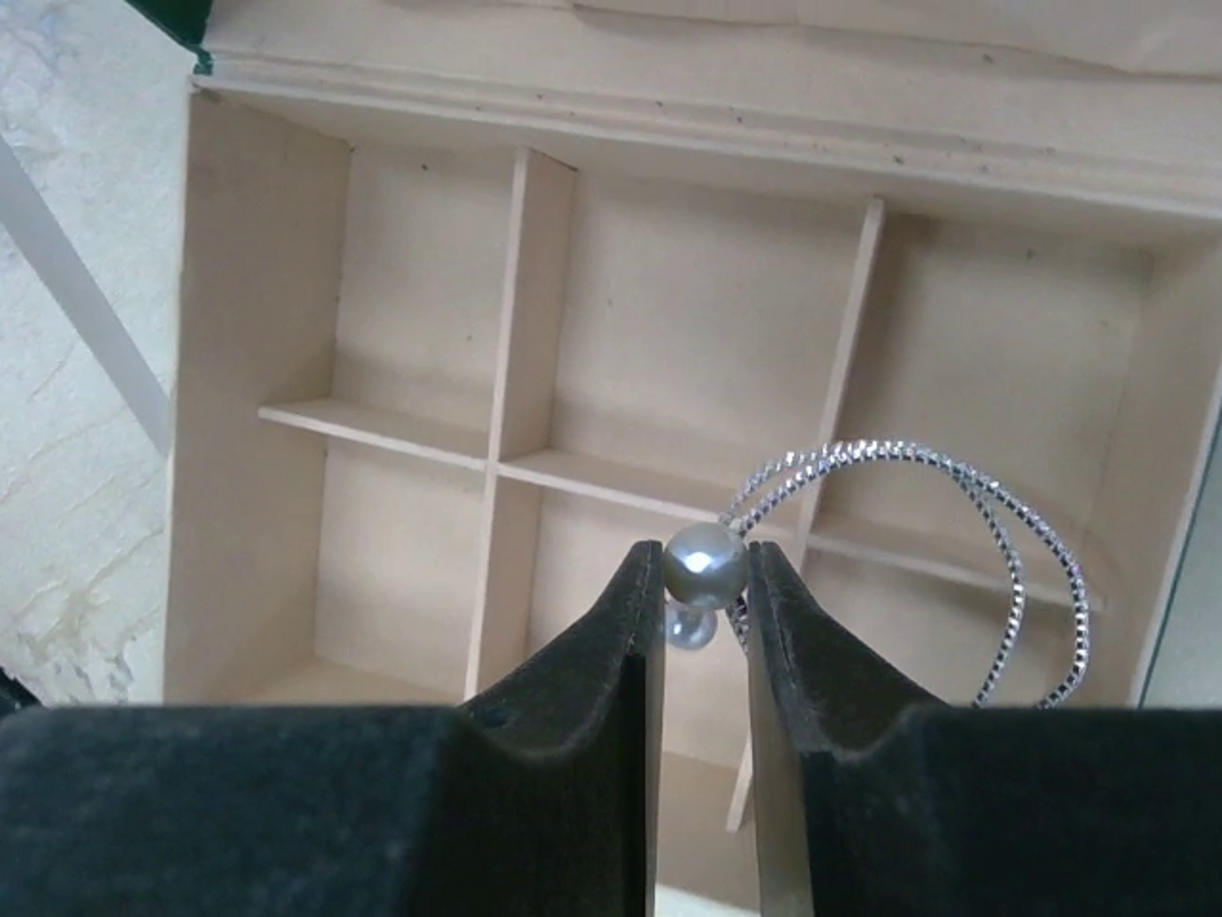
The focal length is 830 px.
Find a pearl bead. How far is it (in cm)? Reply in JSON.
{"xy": [703, 558], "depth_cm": 13.6}
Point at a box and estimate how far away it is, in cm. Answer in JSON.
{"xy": [631, 243], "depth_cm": 22.4}
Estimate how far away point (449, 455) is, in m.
0.210
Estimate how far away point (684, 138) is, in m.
0.165
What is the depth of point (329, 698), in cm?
25.0
